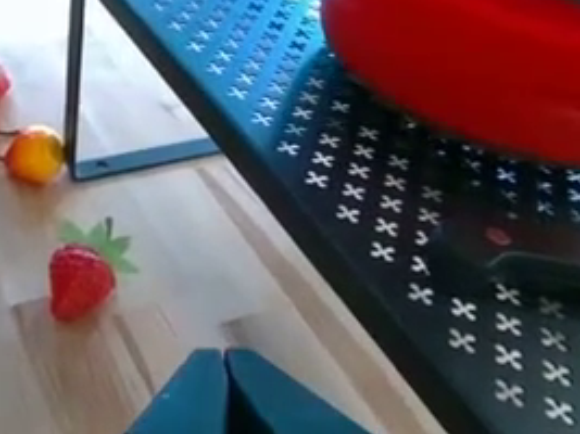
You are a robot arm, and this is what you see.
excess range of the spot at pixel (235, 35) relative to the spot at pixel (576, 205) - 3.8 cm
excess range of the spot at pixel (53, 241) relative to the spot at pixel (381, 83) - 11.7 cm
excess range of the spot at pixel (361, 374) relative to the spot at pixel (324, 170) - 11.9 cm
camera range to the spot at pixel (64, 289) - 31.1 cm
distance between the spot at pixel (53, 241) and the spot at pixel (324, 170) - 19.3 cm
